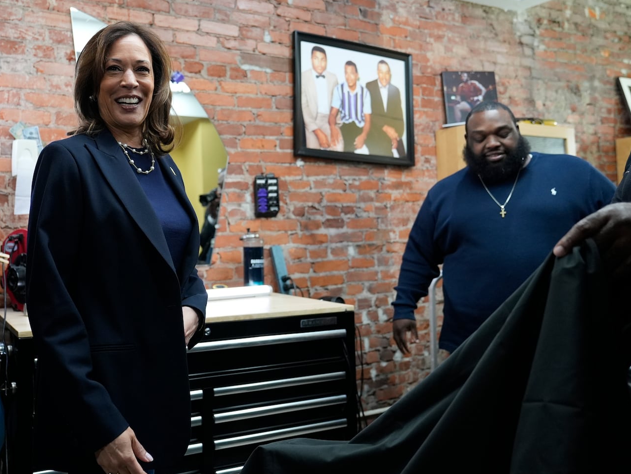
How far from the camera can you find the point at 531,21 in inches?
187

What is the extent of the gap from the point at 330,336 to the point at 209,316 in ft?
2.00

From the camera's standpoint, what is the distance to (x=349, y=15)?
395 cm

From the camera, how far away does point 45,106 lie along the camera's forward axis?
2991 millimetres

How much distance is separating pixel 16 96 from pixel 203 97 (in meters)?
1.01

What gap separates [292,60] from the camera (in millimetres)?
3728

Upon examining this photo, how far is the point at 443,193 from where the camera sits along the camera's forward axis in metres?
2.94

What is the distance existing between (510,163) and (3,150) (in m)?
2.48

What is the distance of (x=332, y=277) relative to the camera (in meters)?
3.86

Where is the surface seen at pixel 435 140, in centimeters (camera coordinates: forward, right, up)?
(434, 87, 70)

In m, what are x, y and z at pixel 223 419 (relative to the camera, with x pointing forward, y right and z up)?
(2.54, -0.40, -0.79)

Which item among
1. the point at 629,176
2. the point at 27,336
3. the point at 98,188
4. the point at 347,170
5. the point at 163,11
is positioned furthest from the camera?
the point at 347,170

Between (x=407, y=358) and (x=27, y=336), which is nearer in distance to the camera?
(x=27, y=336)

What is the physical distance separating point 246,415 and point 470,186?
1.49m

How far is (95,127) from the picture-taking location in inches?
56.9

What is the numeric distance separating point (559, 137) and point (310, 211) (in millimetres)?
2013

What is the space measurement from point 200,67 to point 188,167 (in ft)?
1.99

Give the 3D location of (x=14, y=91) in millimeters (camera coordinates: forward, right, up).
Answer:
(2918, -1540, 743)

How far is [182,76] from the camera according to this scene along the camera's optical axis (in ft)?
11.0

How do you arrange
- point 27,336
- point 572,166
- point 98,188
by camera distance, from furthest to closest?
point 572,166 > point 27,336 > point 98,188

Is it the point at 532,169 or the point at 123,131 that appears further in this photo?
the point at 532,169

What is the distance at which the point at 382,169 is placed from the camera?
161 inches
